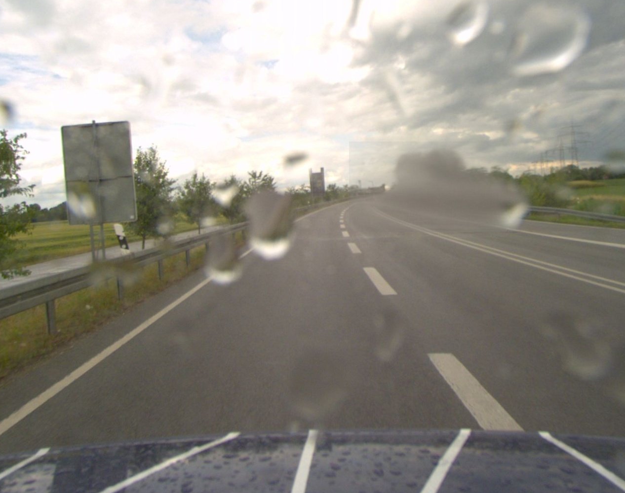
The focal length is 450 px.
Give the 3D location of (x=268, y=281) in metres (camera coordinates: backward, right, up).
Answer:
(-9.64, -0.92, -0.73)

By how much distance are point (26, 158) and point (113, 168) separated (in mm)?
3863

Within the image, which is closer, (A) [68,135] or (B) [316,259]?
(A) [68,135]

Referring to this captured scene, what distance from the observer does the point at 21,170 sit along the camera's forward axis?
12.6 m

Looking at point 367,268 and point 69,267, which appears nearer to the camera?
point 367,268

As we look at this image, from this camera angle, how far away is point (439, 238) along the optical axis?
59.0 ft

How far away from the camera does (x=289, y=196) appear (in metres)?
72.0

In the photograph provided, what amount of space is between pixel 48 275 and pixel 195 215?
10610mm

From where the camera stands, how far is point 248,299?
793 cm

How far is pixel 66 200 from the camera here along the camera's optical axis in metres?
10.3

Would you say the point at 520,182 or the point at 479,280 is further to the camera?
the point at 520,182

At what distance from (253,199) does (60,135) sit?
1596 inches

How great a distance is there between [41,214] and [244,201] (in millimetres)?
28706

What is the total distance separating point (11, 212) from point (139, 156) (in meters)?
8.90

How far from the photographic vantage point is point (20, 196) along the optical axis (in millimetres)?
12269

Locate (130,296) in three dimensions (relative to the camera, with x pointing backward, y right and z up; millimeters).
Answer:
(-8663, -3429, -934)

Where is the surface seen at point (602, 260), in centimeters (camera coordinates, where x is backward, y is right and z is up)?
(-1124, 725, -34)

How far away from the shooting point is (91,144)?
10.1m

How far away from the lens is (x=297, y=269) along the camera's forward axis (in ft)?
36.5

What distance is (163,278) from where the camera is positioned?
1087cm

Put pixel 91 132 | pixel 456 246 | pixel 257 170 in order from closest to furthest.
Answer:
pixel 91 132, pixel 456 246, pixel 257 170

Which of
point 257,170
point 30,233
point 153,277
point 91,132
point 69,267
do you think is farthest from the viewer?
point 257,170

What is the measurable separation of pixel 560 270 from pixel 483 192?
42.2m
